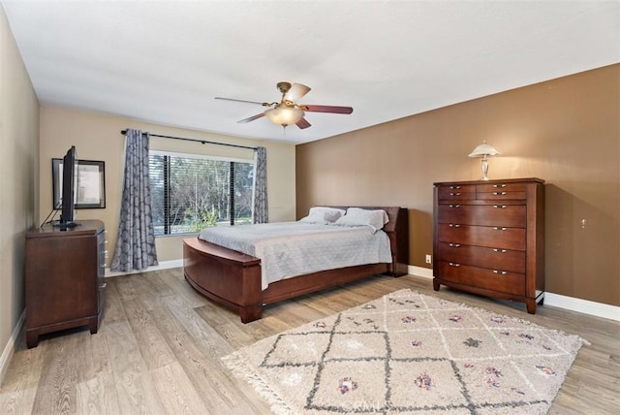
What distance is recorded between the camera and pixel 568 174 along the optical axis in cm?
311

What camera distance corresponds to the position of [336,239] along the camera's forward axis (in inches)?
147

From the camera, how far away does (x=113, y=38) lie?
2361mm

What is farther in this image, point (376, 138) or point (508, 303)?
point (376, 138)

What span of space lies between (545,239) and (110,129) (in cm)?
598

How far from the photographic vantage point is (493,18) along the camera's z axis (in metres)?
2.14

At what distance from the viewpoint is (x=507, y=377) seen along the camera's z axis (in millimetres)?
1881

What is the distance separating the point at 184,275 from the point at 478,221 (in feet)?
13.0

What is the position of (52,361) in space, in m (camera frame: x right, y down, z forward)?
(-1.86, 1.11, 2.12)

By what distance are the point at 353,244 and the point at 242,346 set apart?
204 cm

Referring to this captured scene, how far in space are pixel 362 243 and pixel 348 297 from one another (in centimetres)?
83

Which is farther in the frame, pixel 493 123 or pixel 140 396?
pixel 493 123

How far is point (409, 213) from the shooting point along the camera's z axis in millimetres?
4605

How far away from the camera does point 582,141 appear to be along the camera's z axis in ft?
9.90

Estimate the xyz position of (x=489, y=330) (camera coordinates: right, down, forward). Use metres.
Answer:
(1.56, 1.07, 2.55)

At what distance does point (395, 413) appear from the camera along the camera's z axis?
5.16 feet

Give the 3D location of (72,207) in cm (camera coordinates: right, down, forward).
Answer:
(-221, 0, 273)

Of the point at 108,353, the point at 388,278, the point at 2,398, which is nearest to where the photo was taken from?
the point at 2,398

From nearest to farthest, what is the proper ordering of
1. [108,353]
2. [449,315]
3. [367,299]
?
1. [108,353]
2. [449,315]
3. [367,299]

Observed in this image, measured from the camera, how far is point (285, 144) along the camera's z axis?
6609mm

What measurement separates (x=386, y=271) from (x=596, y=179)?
102 inches

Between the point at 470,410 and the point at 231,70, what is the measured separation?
3.25 m

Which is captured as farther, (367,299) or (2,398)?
(367,299)
